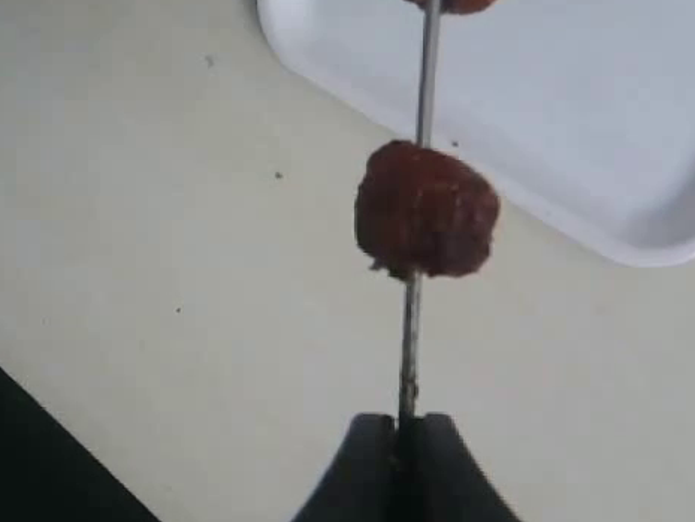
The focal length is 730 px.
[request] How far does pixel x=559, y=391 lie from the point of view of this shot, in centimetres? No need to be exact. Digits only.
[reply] 27
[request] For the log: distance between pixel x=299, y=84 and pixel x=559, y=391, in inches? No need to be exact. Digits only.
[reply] 6
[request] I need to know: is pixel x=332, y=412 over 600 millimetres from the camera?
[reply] No
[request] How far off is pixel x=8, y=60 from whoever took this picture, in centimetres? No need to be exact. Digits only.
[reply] 35
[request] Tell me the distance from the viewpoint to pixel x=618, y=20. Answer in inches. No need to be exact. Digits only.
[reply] 10
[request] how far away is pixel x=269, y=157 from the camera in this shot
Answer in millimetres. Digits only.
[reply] 304
